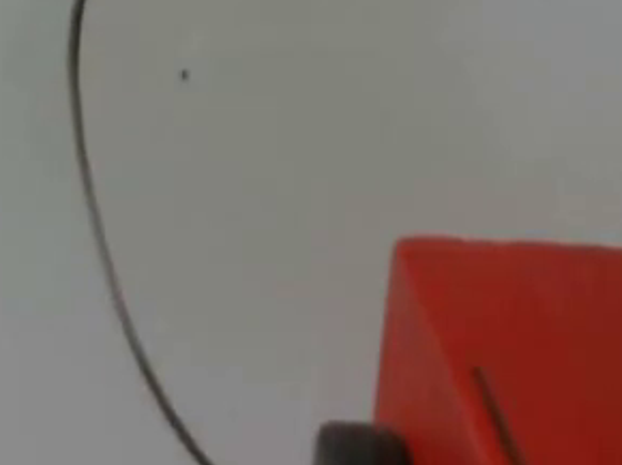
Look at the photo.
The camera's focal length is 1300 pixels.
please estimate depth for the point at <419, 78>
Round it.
18 centimetres, roughly.
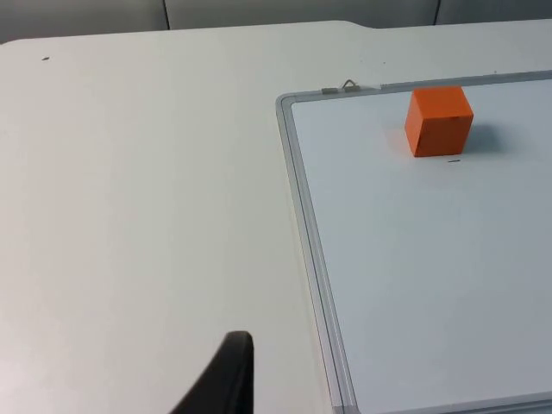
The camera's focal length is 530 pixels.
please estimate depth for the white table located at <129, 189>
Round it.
53 centimetres, roughly.
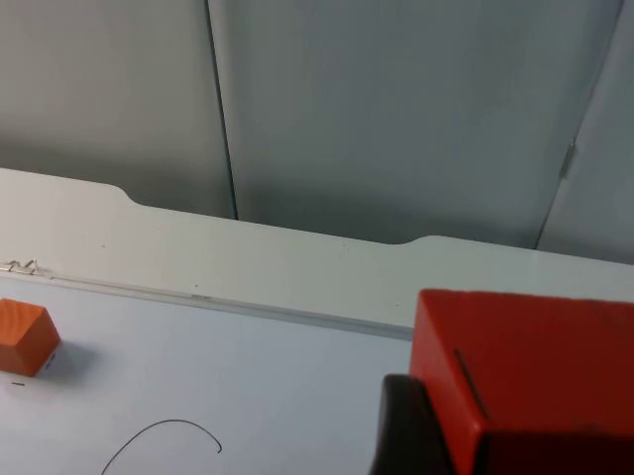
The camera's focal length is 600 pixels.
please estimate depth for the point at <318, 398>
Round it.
57 centimetres, roughly.
